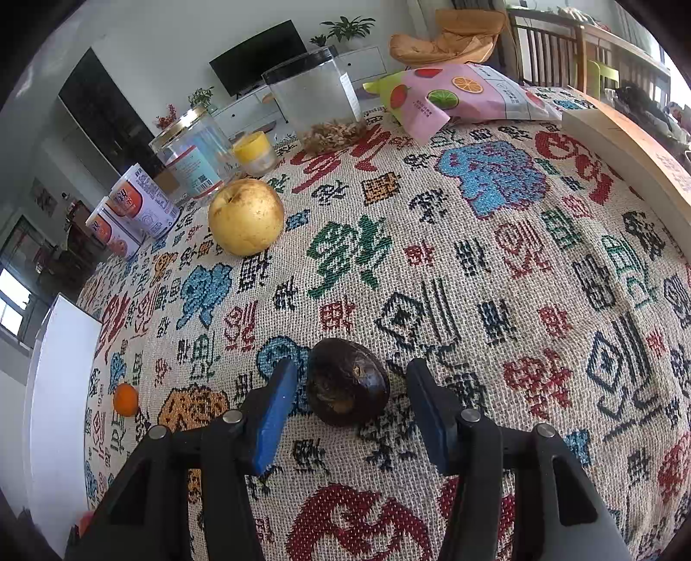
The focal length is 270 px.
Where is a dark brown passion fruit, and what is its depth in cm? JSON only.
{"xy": [346, 381], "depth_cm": 10.4}
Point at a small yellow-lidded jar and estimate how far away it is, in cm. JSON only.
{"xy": [255, 153], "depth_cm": 26.4}
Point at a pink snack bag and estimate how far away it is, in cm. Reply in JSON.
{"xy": [457, 97], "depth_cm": 17.9}
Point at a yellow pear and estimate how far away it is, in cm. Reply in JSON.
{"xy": [245, 216], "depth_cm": 17.5}
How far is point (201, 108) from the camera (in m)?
0.229
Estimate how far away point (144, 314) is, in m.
0.238
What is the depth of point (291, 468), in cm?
11.4
